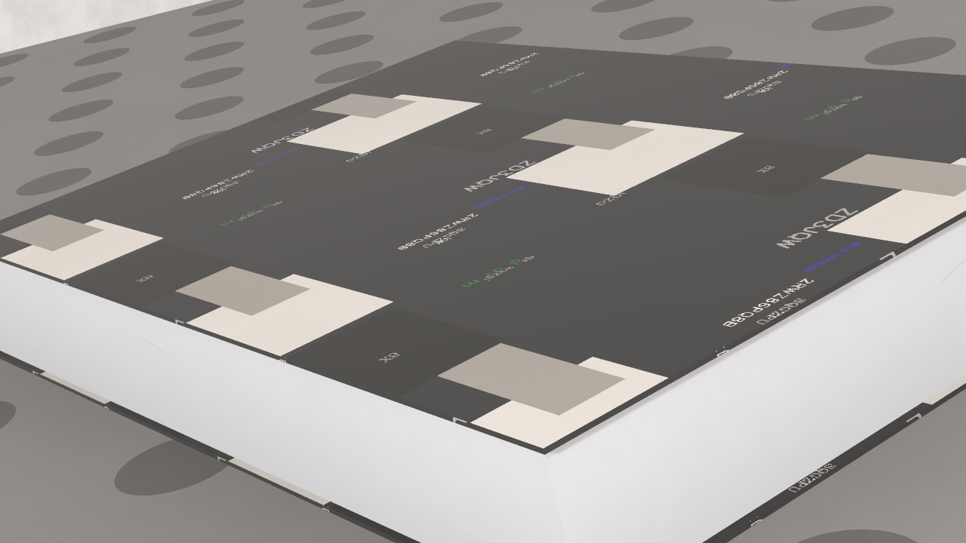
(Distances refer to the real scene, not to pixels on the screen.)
Pixel 318,324 from pixel 720,444, distance? Somewhere around 80 mm.
I want to know how far pixel 236,190 is from pixel 260,271. That's roughly 64 mm.
How much distance separates the camera from pixel 346,381? I'd say 291 mm.
